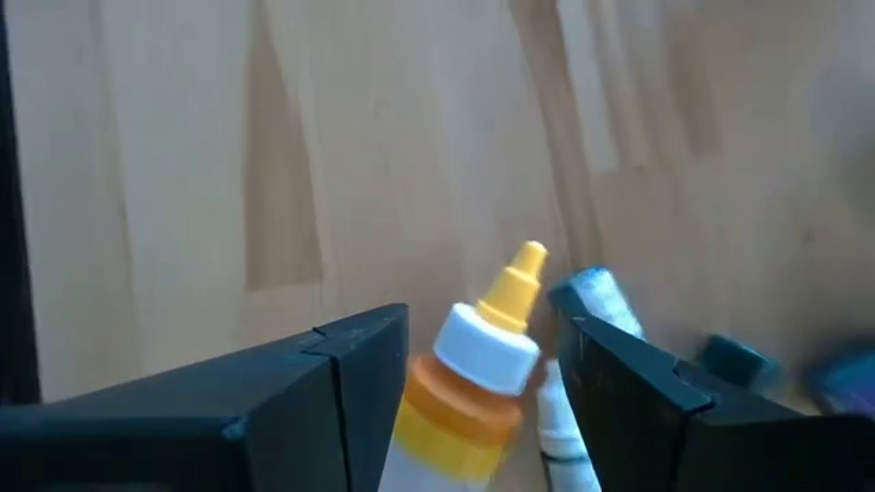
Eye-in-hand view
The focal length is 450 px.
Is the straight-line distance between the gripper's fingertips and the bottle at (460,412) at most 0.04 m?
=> yes
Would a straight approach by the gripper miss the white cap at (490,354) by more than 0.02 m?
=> no
